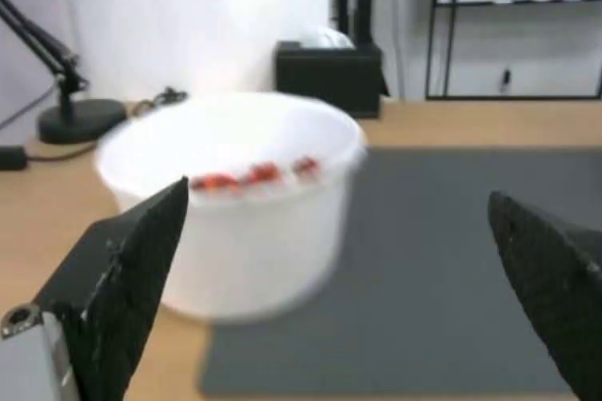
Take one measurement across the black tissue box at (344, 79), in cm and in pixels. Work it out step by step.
True size ≈ 19.3 cm
Edges: (275, 78), (383, 81)
Apparent size = √((383 − 275)² + (81 − 78)²) = 108 px
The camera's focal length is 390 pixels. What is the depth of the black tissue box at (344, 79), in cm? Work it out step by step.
Depth = focal length × true size ÷ apparent size = 390 × 19.3 ÷ 108 = 69.7 cm
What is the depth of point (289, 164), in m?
0.44
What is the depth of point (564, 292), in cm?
9.2
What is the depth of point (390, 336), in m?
0.31
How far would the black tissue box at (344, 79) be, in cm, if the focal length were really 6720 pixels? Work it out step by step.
Depth = focal length × true size ÷ apparent size = 6720 × 19.3 ÷ 108 = 1200.9 cm
